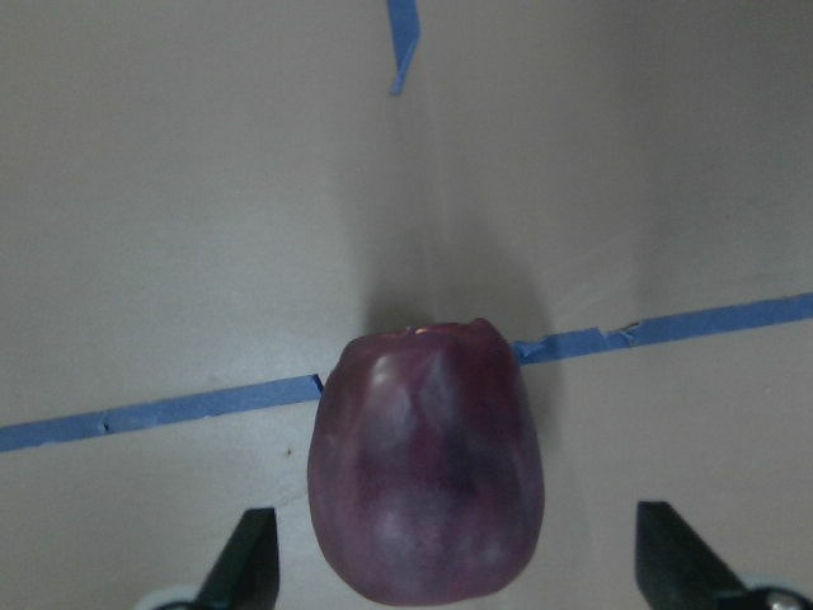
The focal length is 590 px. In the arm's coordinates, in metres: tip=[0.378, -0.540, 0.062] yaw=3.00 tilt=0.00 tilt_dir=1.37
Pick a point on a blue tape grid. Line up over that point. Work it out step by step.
Blue tape grid: at (404, 22)
Spot straight below the gripper: (450, 500)
Gap right in the picture ≈ -0.011 m
Gap up in the picture ≈ 0.149 m
Picture right, in the arm's axes = (cos(yaw), sin(yaw)) = (cos(3.00), sin(3.00)) = (-0.990, 0.141)
Picture up, in the arm's axes = (-sin(yaw), cos(yaw)) = (-0.141, -0.990)
Move = gap right × picture right + gap up × picture up = -0.011 × (-0.990, 0.141) + 0.149 × (-0.141, -0.990) = (-0.010, -0.149) m
New position = tip + move = (0.378, -0.540) + (-0.010, -0.149) = (0.368, -0.689) m
Distance to move = √((-0.010)² + (-0.149)²) = 0.149 m
Lined up before the move (within 0.02 m)? 0.149 ≥ 0.02, so no
